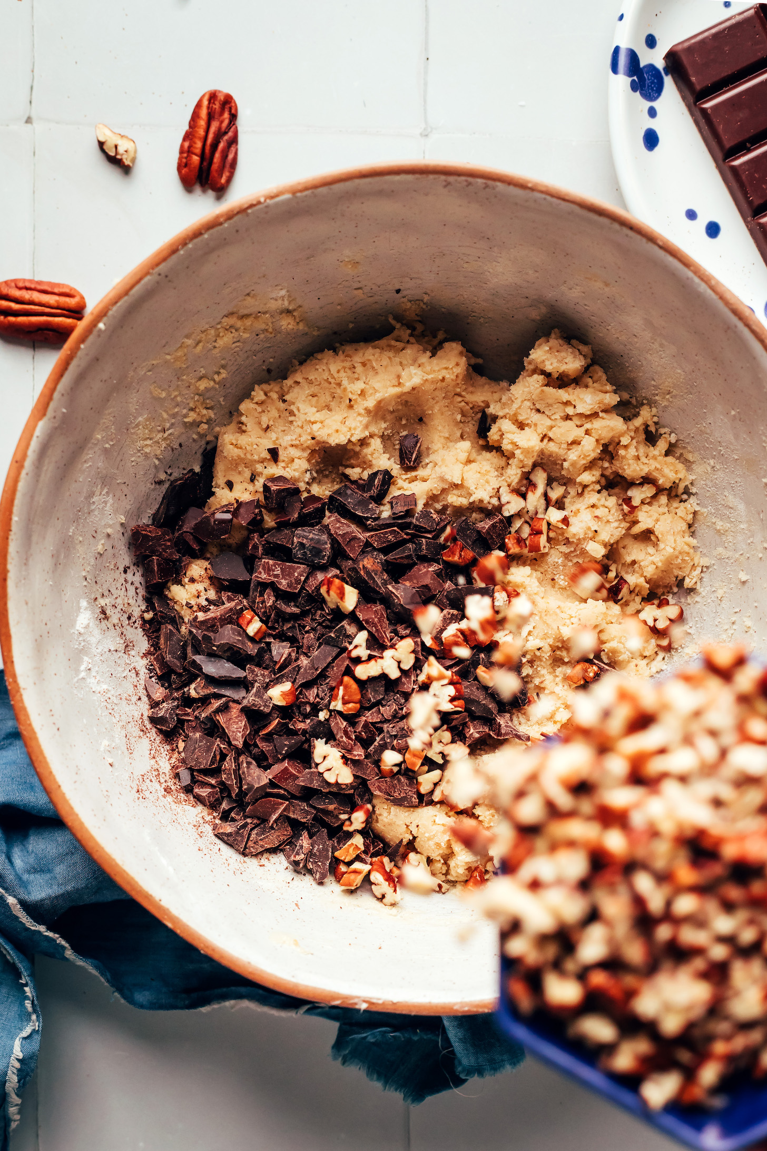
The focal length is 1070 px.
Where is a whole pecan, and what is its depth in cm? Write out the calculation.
Pixel: (209, 143)
Edge pixels: (202, 186), (218, 90)
Size in the image = sqrt((218 - 202)^2 + (186 - 90)^2) = 97 px
Physical size: about 3.1 cm
Depth = focal length * physical size / size in the image = 1070 * 3.1 / 97 = 34.2 cm
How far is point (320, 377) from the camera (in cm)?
33.2
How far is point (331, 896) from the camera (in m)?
0.318
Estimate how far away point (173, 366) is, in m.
0.313
